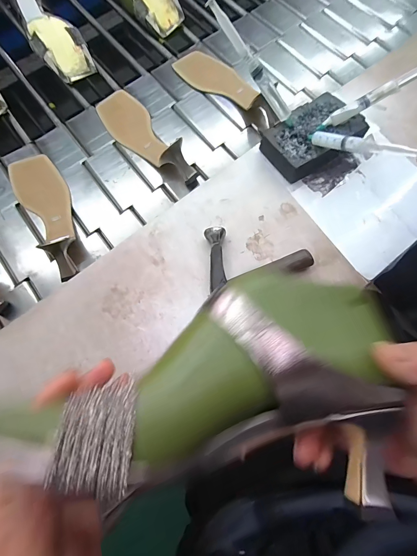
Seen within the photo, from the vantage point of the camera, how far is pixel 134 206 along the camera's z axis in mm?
478

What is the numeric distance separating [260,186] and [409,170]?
212 millimetres

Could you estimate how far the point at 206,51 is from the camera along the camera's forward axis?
58.5 cm

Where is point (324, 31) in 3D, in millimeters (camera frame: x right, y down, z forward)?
(237, -504, 602)

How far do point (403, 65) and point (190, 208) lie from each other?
1.422 feet

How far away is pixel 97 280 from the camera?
0.385 metres

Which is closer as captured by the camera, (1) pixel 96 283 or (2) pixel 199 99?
(1) pixel 96 283

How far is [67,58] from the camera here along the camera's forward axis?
21.29 inches

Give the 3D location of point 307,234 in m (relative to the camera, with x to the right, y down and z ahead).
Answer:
(0.133, -0.059, 0.397)

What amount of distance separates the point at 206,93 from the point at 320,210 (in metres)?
0.329

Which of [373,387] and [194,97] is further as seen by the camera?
[194,97]

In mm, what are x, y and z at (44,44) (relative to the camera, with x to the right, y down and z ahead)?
(-294, -420, 529)

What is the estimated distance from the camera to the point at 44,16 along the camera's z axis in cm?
52.8

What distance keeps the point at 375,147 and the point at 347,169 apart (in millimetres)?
98

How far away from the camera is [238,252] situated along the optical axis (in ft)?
1.286

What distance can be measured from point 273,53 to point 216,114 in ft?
0.609

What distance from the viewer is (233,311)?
0.568 ft

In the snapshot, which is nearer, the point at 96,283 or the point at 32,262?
the point at 96,283

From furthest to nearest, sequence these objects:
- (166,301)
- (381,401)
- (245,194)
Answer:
(245,194) > (166,301) > (381,401)

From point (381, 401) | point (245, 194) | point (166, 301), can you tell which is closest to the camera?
point (381, 401)

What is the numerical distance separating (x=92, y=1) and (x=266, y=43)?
408 millimetres

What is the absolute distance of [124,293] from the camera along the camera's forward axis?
1.243 feet

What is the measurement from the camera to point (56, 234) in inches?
17.60
